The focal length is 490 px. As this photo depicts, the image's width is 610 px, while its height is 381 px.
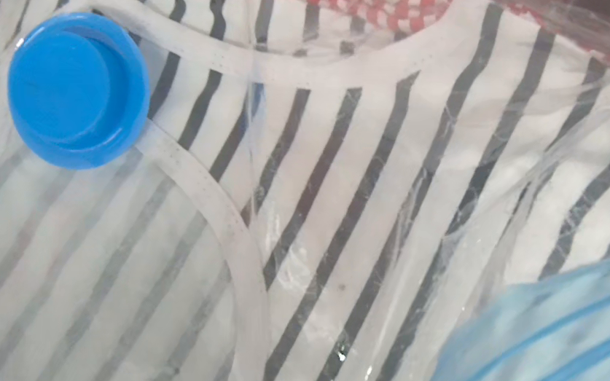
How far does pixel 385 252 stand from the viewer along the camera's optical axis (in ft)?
0.57

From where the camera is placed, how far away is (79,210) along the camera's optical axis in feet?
0.64

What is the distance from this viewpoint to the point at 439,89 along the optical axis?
0.18 metres

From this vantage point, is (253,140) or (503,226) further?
(253,140)

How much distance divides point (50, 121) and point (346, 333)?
120mm

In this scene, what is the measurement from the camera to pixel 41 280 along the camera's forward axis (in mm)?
194

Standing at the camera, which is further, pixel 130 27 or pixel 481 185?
pixel 130 27

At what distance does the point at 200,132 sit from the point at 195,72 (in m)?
0.02

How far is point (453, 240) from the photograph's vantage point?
0.17 meters

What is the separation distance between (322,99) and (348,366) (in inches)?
3.62

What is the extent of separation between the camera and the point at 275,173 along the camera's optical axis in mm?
187

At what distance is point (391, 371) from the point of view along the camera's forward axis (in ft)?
0.55

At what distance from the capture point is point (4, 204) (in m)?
0.20

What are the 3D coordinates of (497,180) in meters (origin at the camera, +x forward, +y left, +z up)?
(0.170, -0.071, 0.004)

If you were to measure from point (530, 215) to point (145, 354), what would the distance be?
0.14 meters

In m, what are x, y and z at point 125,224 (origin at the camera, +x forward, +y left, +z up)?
(0.190, 0.060, -0.011)
